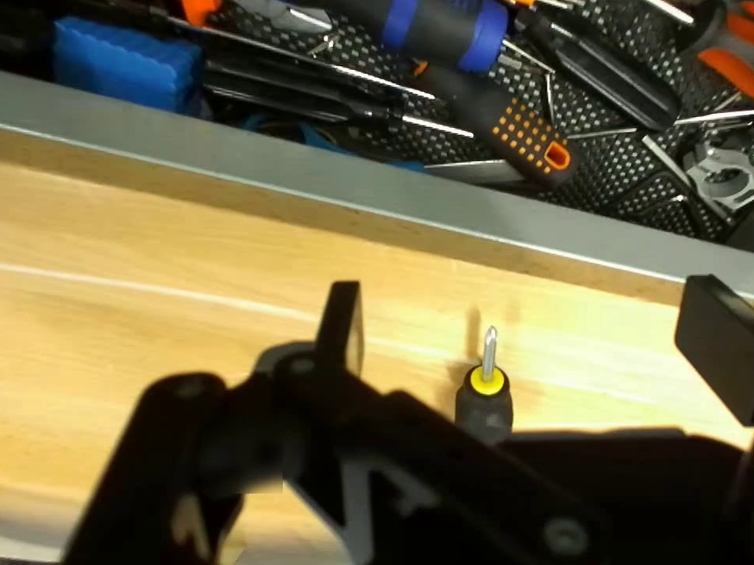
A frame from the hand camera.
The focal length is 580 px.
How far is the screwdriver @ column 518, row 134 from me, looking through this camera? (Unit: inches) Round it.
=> I'd say 12 inches.
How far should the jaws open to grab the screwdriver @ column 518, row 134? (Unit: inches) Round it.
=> It measures about 1 inch.
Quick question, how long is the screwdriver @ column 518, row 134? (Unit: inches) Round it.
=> Best guess, 4 inches.
